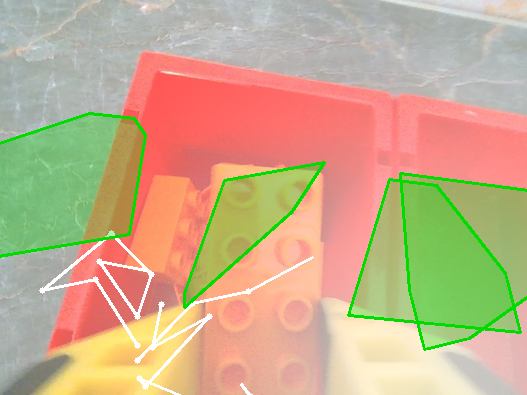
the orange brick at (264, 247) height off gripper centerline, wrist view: 0.024 m up
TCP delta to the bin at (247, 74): 0.008 m to the left, then 0.058 m up, then 0.090 m forward
